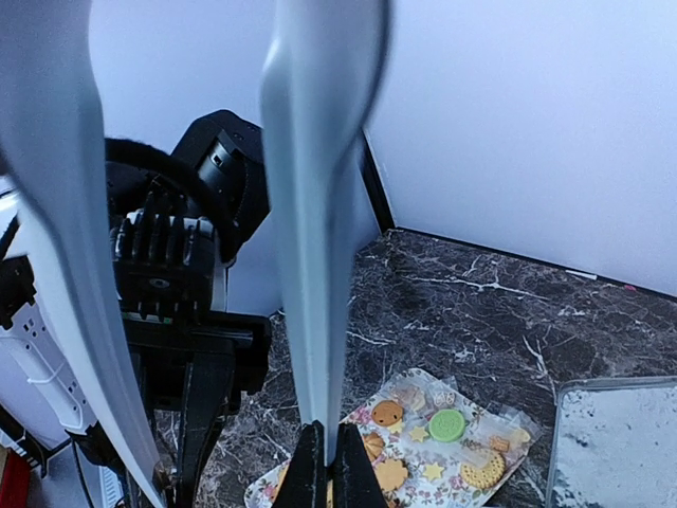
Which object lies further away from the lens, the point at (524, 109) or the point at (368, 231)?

point at (368, 231)

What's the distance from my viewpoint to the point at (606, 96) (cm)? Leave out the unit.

35.9

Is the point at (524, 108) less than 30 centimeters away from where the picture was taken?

No

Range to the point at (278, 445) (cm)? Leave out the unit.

45.8

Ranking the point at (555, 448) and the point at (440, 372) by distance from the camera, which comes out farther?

point at (440, 372)

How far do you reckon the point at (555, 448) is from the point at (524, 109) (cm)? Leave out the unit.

47.6

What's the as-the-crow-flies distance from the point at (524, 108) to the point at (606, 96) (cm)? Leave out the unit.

14.1

